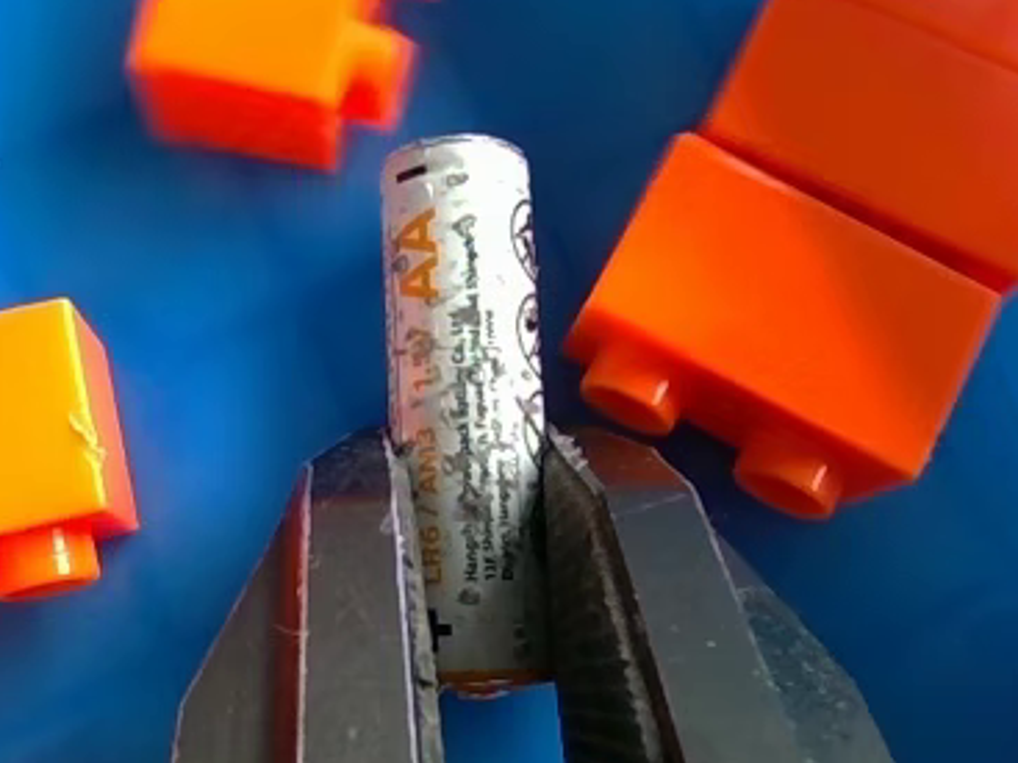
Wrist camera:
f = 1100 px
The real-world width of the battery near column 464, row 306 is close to 1.3 centimetres.
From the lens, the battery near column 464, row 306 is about 9.1 centimetres away.
